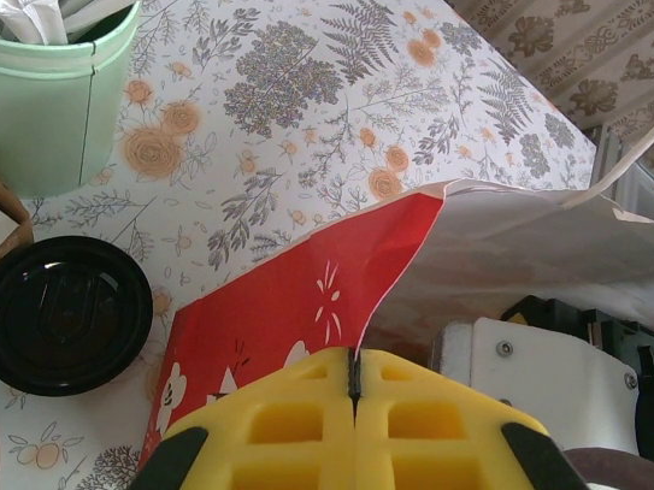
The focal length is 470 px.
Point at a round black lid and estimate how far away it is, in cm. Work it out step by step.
Position in the image: (64, 306)
Endpoints: (63, 237), (63, 395)
Apparent size = 395 - 237 = 158 px
Physical size: about 8.9 cm
Distance from the camera = focal length * physical size / apparent size = 470 * 8.9 / 158 = 26.5 cm
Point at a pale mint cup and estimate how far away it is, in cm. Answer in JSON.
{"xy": [36, 107], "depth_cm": 23.3}
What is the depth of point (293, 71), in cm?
47.7
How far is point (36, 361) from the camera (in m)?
0.263
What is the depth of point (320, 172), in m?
0.442
